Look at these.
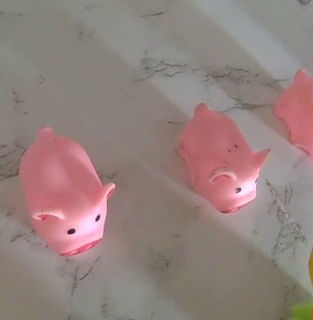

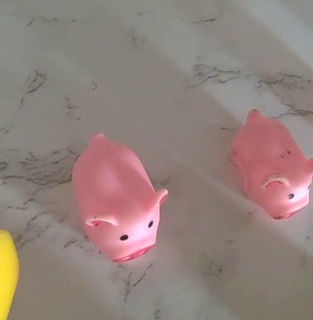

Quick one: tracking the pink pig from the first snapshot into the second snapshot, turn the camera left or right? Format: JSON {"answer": "right"}
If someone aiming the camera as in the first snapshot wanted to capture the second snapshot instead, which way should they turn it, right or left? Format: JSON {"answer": "left"}
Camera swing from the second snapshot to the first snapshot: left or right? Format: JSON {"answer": "right"}
